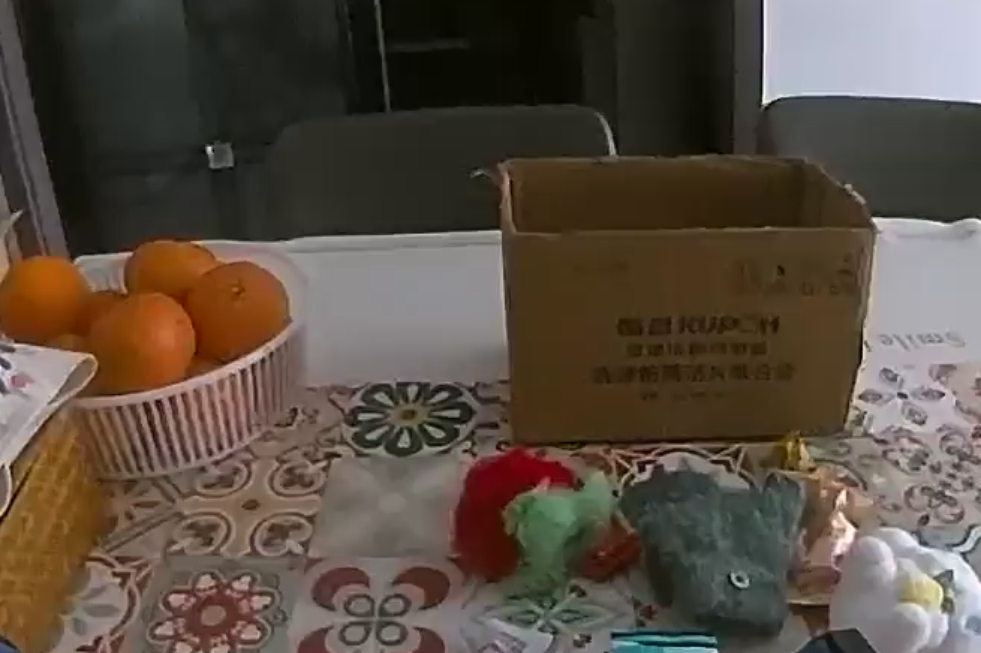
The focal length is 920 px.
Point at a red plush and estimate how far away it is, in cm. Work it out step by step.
Position in the image: (480, 536)
Edges: (460, 564), (540, 454)
Span in pixels = √((540 - 460)² + (564 - 454)²) = 136 px
Physical span ≈ 7.4 cm
Depth = focal length × physical span / span in pixels = 920 × 7.4 / 136 = 50.1 cm
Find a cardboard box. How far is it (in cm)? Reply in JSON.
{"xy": [671, 294], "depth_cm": 53.6}
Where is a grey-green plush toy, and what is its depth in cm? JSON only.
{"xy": [713, 544], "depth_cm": 44.5}
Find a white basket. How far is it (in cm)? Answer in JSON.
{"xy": [172, 429], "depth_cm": 59.2}
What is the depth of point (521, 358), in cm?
57.0
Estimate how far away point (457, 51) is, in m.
2.070
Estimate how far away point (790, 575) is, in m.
0.459
